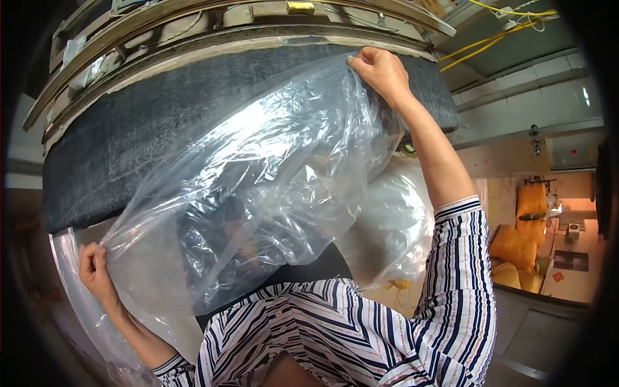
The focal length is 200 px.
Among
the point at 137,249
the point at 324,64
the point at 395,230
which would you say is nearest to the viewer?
the point at 324,64

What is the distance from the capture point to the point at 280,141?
273 millimetres

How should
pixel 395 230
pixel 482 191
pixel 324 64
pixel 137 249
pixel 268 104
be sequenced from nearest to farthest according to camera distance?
pixel 268 104 → pixel 324 64 → pixel 137 249 → pixel 395 230 → pixel 482 191

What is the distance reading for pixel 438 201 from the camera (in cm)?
26.7

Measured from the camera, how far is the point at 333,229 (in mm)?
400

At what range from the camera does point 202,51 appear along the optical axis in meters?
0.239

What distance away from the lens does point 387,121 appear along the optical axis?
320mm

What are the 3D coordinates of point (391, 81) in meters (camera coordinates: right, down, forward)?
(0.126, -0.165, 0.251)

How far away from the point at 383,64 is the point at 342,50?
0.099 m

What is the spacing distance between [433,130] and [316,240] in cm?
29.5

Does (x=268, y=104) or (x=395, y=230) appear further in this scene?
(x=395, y=230)

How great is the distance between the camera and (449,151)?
23.7 cm

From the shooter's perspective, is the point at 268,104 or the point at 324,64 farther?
the point at 324,64

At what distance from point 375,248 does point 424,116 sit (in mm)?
667

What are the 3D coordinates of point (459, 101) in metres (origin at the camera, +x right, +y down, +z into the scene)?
(1.125, -0.659, 1.058)

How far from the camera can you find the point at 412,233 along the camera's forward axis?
71.6cm

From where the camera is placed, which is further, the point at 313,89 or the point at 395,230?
the point at 395,230

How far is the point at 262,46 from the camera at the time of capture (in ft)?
0.872

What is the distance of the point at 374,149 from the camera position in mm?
331

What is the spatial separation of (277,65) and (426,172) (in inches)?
11.72

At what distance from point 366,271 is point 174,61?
948 mm

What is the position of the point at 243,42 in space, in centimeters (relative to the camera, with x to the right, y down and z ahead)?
(-11.2, -25.0, 25.6)

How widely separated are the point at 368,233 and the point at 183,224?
2.387 feet
